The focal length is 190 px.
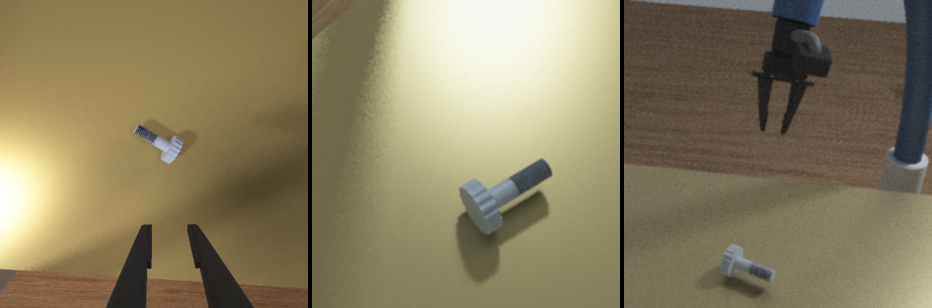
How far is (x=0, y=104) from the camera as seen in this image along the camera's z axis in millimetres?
305

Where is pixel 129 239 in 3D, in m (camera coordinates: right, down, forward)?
(-0.046, 0.163, 0.355)

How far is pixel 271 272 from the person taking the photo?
41.8 cm

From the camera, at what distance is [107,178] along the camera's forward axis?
0.341m

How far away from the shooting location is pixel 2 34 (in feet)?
0.987

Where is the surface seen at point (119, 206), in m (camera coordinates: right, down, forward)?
(-0.063, 0.096, 0.348)

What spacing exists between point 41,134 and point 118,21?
0.744 ft

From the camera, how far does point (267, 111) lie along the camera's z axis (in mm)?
389

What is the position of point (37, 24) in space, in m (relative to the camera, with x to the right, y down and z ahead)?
(-0.180, -0.199, 0.308)

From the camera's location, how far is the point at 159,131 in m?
0.352

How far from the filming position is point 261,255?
41.0 centimetres

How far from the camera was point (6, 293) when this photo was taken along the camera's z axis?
112.4cm

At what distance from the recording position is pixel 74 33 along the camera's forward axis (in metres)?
0.318

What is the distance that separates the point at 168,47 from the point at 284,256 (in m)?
0.503
